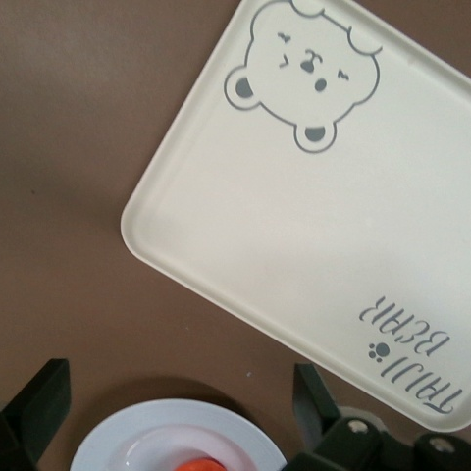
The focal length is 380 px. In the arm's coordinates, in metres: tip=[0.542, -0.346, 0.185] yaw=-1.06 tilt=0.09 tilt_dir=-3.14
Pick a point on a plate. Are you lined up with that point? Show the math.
Plate: at (154, 436)
Where the gripper would land: (203, 274)
Offset right in the picture ~ -0.051 m
Offset up in the picture ~ -0.161 m
Picture right, in the arm's axes = (cos(yaw), sin(yaw)) = (cos(-1.06), sin(-1.06)) = (0.489, -0.872)
Picture up, in the arm's axes = (-sin(yaw), cos(yaw)) = (0.872, 0.489)
Move = offset right * picture right + offset up * picture up = -0.051 * (0.489, -0.872) + (-0.161) * (0.872, 0.489) = (-0.165, -0.034) m
New position = tip + move = (0.542, -0.346) + (-0.165, -0.034) = (0.377, -0.380) m
Length of the move = sqrt((-0.165)**2 + (-0.034)**2) = 0.168 m
Lined up (within 0.02 m)? 0.168 >= 0.02, so no
